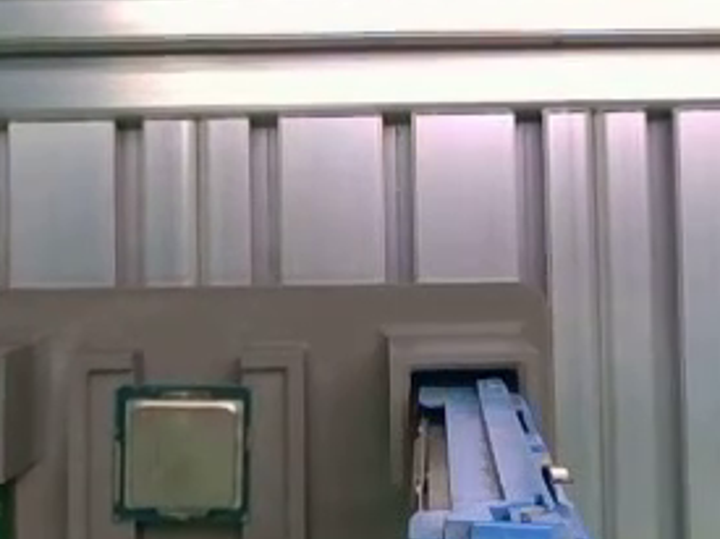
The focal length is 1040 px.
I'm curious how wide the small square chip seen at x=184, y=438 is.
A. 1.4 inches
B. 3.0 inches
A
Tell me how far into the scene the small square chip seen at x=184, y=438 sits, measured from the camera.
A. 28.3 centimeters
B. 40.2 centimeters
A
